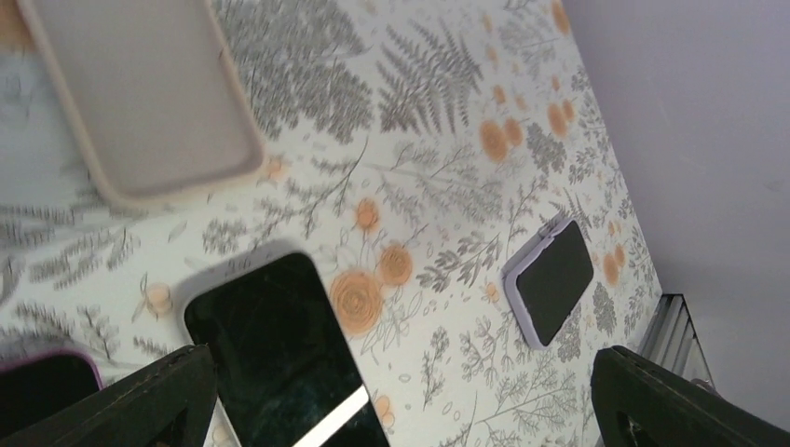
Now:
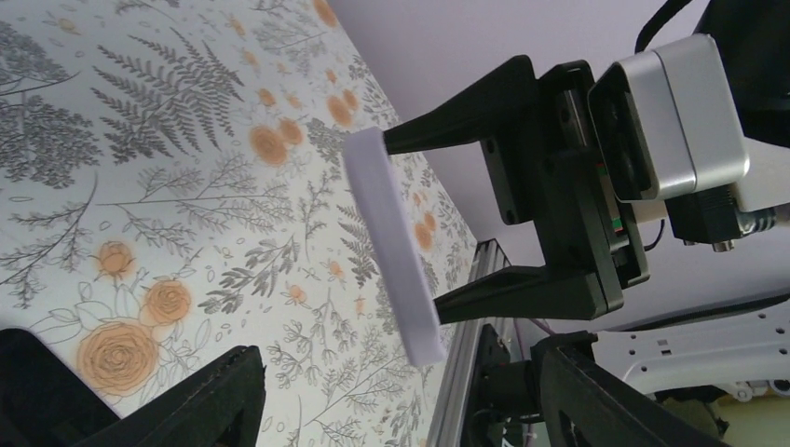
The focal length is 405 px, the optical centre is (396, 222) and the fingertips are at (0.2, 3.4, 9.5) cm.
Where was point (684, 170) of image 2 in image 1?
out of view
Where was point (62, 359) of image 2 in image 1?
[325, 289]
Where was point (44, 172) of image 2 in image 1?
[336, 128]
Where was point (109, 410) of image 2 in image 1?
[346, 344]
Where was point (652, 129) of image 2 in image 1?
out of view
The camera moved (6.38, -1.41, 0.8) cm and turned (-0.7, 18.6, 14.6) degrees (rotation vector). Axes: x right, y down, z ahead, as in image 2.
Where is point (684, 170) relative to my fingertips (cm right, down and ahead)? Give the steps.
Match in image 1: out of view, so can't triangulate
Depth by eye ≈ 10.7 cm
Right of the camera = (x - centre x) · depth / focal length = (684 - 396) · 10.7 / 405 = 7.6 cm
Down from the camera = (y - centre y) · depth / focal length = (170 - 222) · 10.7 / 405 = -1.4 cm
From the fingertips = (right, down, depth) - fingertips = (7.6, -1.4, 10.7) - (0.2, 3.4, 9.5) = (7.4, -4.8, 1.2) cm
Between the fingers? no
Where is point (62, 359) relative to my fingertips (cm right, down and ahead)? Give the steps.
Match in image 1: (325, 289)
Lens distortion: small
Corrected for the turn = (325, 289) rotated by (0.7, -18.6, -14.6) degrees = (200, 327)
Shift in x = 200 - 62 = 138 px
Pixels from centre = 200 - 396 = -196 px
Depth = (focal length · move right - pixels from centre · move ahead) / shift = (405 · 6.38 - (-196) · 0.8) / 138 = (2583.9 - (-156.8)) / 138 = 2740.7 / 138 = 19.9 cm
Right of the camera ≈ -16.7 cm
Down from the camera ≈ 6.9 cm
From the fingertips = (right, down, depth) - fingertips = (-16.7, 6.9, 19.9) - (0.2, 3.4, 9.5) = (-16.9, 3.5, 10.4) cm
Between the fingers? no
